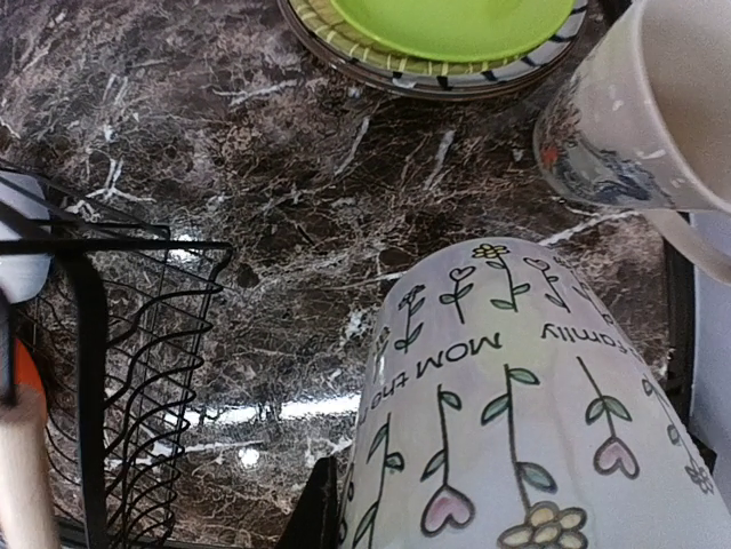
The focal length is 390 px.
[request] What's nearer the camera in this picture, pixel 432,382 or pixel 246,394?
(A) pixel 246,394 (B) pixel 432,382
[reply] B
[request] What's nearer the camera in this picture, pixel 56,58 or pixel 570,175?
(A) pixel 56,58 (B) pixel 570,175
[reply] B
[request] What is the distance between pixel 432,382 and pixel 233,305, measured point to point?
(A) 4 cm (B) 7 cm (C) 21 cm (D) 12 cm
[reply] C
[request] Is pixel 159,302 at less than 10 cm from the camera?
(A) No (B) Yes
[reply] A
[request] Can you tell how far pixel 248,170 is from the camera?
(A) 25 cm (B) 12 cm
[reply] A
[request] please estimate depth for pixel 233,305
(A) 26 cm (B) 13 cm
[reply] A
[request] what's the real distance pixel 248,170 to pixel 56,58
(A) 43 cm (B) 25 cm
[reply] B
